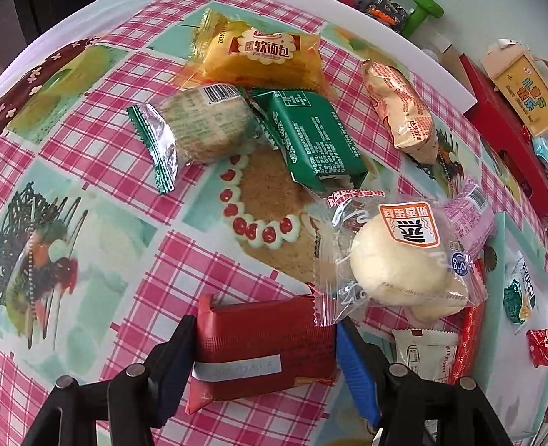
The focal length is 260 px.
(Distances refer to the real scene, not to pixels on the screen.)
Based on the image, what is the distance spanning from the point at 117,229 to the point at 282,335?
0.101m

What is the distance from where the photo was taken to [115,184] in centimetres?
12.7

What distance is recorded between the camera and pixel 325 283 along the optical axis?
0.117m

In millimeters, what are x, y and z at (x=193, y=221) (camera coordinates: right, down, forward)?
(-43, -1, 132)

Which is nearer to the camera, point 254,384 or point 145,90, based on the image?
point 254,384

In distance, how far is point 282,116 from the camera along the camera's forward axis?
0.143 metres

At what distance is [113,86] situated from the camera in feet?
0.488

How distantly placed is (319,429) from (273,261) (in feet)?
0.340

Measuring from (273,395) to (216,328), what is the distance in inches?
2.24

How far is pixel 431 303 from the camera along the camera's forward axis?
0.110m

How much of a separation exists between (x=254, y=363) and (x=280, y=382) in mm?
15

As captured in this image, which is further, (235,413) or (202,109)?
(202,109)

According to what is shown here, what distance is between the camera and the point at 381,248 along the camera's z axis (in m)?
0.114

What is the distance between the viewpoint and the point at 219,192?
0.141 m

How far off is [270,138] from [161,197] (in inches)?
2.85

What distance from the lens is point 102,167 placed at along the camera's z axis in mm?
128

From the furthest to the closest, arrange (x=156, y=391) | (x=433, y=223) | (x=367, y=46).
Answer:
(x=367, y=46)
(x=433, y=223)
(x=156, y=391)

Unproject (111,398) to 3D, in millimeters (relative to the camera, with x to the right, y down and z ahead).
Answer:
(-46, 48, 49)

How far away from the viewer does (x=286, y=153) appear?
146 millimetres

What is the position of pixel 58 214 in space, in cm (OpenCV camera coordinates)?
(-12.6, -1.0, 11.2)

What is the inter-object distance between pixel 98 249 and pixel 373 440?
205 mm

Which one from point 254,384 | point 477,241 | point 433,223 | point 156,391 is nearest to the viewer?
point 156,391
